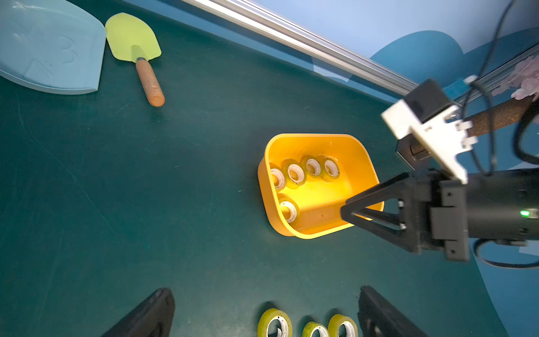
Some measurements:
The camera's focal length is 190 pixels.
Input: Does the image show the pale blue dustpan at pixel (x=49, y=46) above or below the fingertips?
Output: In the image, the pale blue dustpan at pixel (x=49, y=46) is above the fingertips.
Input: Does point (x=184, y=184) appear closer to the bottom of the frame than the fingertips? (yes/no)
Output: No.
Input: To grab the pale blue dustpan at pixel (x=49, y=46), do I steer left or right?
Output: The side of the gripper that the pale blue dustpan at pixel (x=49, y=46) is on is the left.
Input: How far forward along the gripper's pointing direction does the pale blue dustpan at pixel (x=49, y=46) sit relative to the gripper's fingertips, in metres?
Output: Ignoring sideways offset, the pale blue dustpan at pixel (x=49, y=46) is ahead of the fingertips along the gripper's axis by 0.249m.
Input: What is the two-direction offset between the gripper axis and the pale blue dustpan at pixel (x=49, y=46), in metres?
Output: The in-plane displacement from the gripper axis to the pale blue dustpan at pixel (x=49, y=46) amounts to 0.298m left and 0.124m up.
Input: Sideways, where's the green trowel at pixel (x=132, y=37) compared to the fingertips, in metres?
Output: I need to move sideways to line up with the green trowel at pixel (x=132, y=37), and the move is 0.220m left.
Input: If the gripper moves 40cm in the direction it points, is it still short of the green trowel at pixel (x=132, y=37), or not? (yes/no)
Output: no
